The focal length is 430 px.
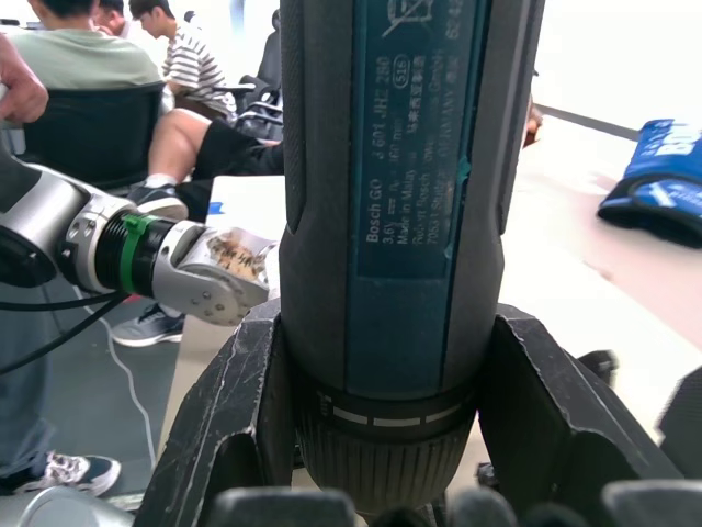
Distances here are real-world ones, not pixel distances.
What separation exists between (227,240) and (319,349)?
0.731 feet

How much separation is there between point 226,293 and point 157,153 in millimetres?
1131

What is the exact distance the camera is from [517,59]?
57 mm

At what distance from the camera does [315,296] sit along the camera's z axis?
6.6cm

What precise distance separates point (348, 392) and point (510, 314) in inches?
1.27

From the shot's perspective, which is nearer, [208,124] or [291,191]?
[291,191]

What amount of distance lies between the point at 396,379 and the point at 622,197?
1.954ft

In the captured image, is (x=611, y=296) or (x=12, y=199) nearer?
(x=12, y=199)

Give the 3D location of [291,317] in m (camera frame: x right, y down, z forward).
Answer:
(-0.011, 0.009, 0.072)

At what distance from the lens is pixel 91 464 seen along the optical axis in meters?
0.94

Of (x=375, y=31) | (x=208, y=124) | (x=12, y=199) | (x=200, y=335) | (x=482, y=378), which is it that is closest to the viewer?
(x=375, y=31)

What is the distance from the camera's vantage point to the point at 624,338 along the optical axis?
339mm

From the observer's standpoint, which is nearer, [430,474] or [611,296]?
[430,474]

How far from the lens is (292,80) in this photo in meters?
0.06

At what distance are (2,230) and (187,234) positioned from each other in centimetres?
10.0

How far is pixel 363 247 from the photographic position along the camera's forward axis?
6.1cm

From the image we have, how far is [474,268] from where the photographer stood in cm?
6.4

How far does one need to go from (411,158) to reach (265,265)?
0.23 m

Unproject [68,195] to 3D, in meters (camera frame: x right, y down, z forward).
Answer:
(-0.185, -0.042, 0.275)

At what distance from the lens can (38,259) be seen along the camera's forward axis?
0.26 meters

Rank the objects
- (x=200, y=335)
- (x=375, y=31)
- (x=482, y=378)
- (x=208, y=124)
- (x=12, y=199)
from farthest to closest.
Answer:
1. (x=208, y=124)
2. (x=200, y=335)
3. (x=12, y=199)
4. (x=482, y=378)
5. (x=375, y=31)

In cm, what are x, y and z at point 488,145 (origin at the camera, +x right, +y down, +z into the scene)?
(1.8, -1.6, 5.9)

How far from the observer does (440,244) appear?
0.199 feet
